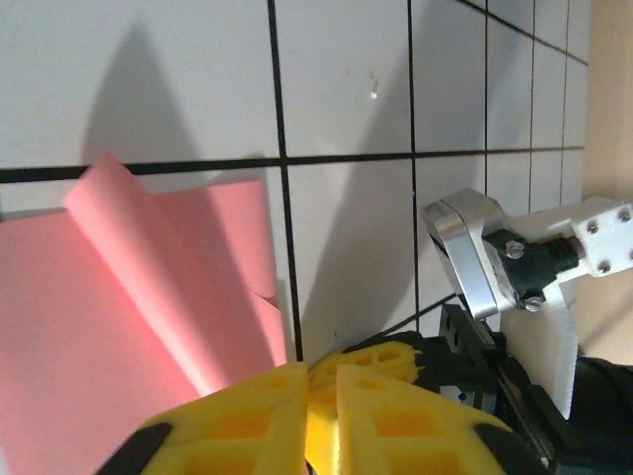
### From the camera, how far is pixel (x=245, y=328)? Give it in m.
Roughly 0.160m.

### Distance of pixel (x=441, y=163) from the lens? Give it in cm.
Roughly 25.5cm.

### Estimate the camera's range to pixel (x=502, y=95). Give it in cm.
Roughly 31.4cm.

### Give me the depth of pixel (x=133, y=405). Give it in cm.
Roughly 13.1cm.

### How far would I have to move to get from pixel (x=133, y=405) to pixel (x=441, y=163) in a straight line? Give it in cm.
Roughly 21.8cm.

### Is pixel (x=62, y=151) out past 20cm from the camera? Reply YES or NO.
NO.

